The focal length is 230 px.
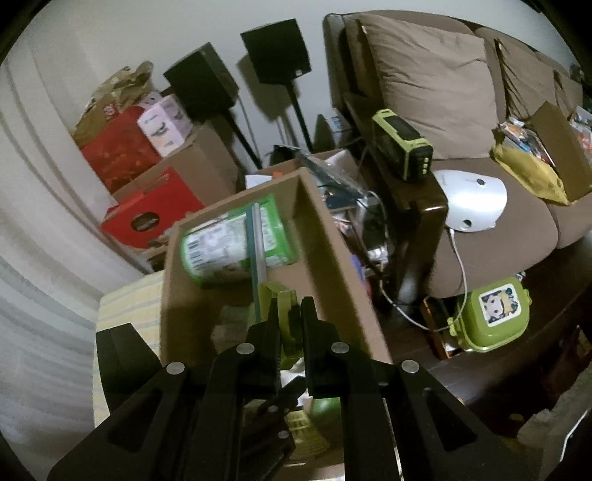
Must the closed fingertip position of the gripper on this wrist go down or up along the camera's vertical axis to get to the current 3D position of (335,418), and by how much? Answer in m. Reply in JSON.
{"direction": "down", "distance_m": 0.161}

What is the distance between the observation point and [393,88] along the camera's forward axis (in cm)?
50.6

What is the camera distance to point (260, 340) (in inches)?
3.37

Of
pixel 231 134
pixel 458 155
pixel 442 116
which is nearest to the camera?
pixel 442 116

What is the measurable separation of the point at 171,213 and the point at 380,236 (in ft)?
1.889

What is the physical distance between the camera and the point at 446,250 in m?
0.441

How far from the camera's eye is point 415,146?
318 millimetres

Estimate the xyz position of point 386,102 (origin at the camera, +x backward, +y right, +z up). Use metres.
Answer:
(-0.562, 0.300, 0.445)

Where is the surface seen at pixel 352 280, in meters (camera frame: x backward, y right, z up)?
(-0.203, 0.058, -0.032)

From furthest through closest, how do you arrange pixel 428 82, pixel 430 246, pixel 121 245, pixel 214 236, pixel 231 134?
pixel 231 134
pixel 121 245
pixel 428 82
pixel 430 246
pixel 214 236

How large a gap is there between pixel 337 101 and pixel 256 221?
2.955 feet

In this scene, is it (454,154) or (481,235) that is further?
(454,154)

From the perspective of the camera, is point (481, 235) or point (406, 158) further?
point (481, 235)

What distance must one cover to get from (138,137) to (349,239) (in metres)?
0.669

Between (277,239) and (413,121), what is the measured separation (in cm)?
59.6

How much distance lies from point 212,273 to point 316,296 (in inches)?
5.58

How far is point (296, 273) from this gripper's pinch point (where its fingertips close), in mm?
198

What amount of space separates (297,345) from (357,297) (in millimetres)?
107

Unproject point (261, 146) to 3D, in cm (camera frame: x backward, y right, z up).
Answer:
(-99.8, -13.6, 46.8)

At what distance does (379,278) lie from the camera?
54.3cm

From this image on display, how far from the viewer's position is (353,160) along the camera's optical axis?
64.1 cm

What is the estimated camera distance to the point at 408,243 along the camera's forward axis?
40.6 cm

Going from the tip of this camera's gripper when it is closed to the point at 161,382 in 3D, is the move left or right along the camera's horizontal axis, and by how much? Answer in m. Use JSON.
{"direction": "left", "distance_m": 0.043}

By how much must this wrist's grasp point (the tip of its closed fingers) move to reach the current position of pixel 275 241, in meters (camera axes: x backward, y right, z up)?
(-0.139, -0.019, 0.042)

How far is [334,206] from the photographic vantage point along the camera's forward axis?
560 mm

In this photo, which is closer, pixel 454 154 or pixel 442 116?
pixel 442 116

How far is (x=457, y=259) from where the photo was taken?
1.391 ft
